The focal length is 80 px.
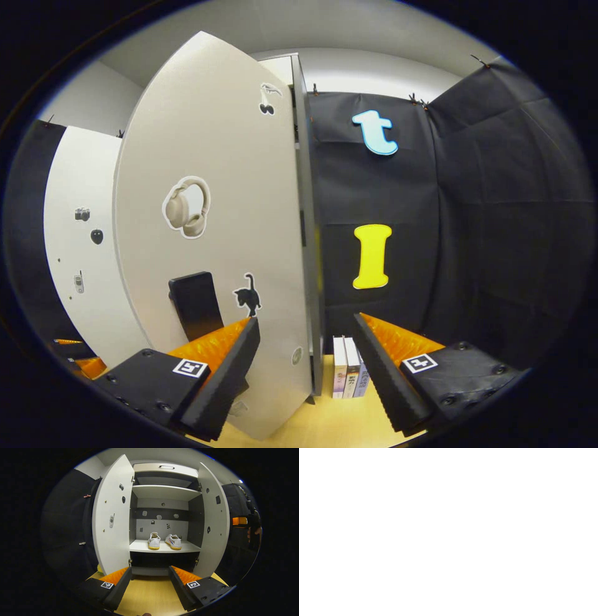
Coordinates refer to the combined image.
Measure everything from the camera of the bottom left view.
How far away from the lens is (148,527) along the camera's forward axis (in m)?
0.677

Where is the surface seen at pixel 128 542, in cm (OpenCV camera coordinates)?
(-11.9, 6.3, 41.6)

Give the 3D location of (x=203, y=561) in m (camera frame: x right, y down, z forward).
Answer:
(0.324, 0.196, 0.328)

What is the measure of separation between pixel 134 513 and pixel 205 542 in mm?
559

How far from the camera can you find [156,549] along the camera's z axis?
422 mm

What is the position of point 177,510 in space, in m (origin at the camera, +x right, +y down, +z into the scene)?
(0.262, -0.230, 0.639)

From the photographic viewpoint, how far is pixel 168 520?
657mm

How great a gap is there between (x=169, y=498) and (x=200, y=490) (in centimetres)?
30.7

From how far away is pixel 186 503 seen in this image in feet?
2.028

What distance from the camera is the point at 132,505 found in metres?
0.484

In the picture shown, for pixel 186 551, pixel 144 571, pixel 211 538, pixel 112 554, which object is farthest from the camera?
pixel 144 571

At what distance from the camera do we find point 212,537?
287 mm

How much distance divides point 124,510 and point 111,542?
0.179 m

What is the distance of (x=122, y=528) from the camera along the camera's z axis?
32.3 cm

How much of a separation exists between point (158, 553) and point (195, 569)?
1.255 feet

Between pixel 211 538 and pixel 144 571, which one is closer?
pixel 211 538

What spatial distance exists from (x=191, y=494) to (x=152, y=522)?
0.439 metres

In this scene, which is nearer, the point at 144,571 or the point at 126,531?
the point at 126,531

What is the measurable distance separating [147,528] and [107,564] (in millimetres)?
520

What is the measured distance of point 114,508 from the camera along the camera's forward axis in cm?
23.7

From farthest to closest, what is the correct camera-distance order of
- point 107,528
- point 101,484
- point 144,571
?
point 144,571, point 107,528, point 101,484

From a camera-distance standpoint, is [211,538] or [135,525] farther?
[135,525]

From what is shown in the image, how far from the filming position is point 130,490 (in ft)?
1.163
